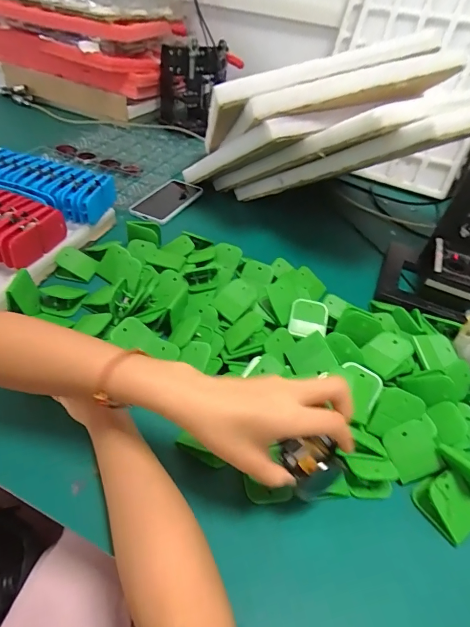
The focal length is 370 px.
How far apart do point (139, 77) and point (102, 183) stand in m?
0.532

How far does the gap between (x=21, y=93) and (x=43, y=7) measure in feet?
0.742

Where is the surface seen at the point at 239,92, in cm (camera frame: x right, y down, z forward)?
(0.7, -32.6, 56.5)

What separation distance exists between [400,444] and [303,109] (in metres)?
0.485

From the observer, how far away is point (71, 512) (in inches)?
12.73

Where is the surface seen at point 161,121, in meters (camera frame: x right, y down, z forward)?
(-0.216, -0.563, 1.112)

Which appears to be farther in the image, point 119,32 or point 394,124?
point 119,32

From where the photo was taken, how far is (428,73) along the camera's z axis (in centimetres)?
59.9

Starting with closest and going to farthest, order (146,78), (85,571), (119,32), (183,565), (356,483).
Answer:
(183,565)
(356,483)
(85,571)
(119,32)
(146,78)

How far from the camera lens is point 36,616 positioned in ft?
1.203

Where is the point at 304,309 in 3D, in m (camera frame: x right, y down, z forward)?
(0.090, -0.004, 0.479)

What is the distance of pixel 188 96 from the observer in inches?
40.85

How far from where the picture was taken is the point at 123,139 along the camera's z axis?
975 mm

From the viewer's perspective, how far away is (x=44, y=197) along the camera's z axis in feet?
1.875

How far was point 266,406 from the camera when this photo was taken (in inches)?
10.36

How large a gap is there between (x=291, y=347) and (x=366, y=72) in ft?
1.452

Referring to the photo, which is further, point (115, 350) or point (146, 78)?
point (146, 78)

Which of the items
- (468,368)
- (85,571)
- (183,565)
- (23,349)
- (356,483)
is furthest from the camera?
(468,368)

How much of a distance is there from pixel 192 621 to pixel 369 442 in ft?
0.752

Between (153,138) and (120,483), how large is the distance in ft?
3.105

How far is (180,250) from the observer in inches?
24.01

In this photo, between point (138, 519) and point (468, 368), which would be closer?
point (138, 519)

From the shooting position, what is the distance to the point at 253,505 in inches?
13.58
